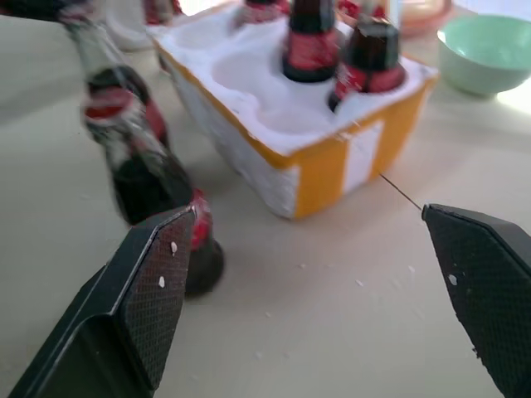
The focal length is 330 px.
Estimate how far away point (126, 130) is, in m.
0.158
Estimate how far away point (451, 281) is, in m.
0.085
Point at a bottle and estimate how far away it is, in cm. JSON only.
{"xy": [152, 184], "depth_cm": 18.0}
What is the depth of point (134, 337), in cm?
6.0
